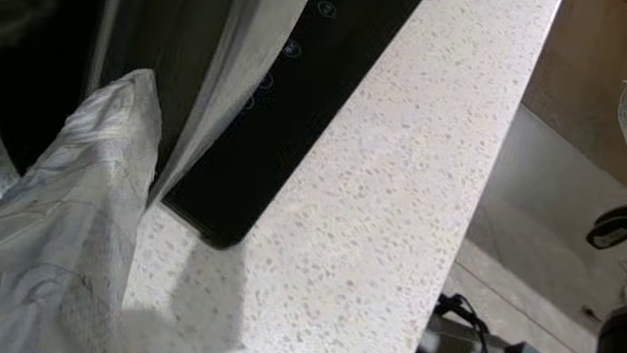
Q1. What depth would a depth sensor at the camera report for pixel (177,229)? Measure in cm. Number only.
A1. 28.7

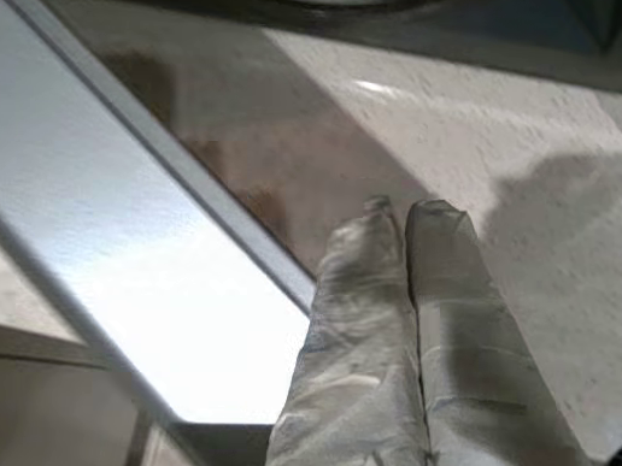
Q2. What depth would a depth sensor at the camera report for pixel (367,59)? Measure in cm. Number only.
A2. 44.0

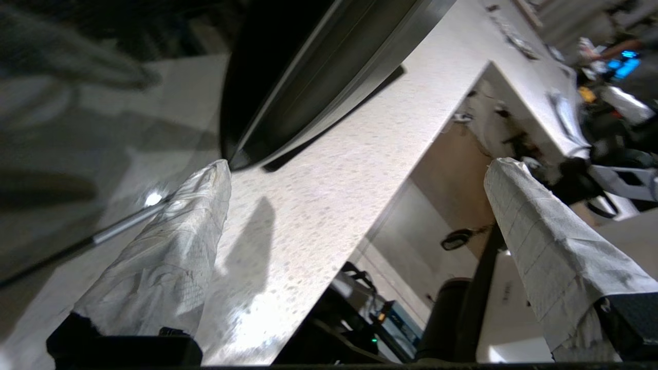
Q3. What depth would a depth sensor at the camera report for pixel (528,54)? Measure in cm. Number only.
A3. 92.3

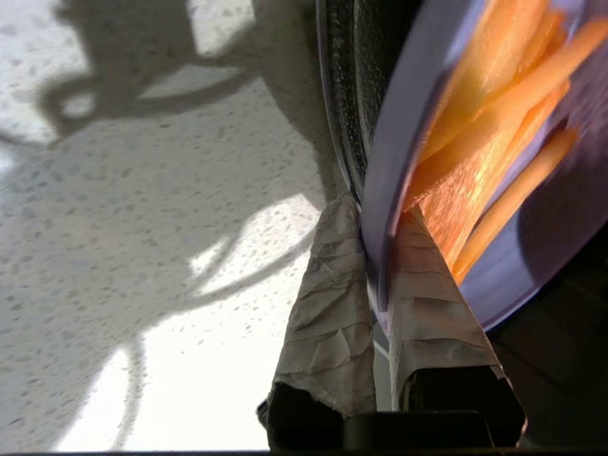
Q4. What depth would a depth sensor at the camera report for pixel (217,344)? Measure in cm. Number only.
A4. 21.6

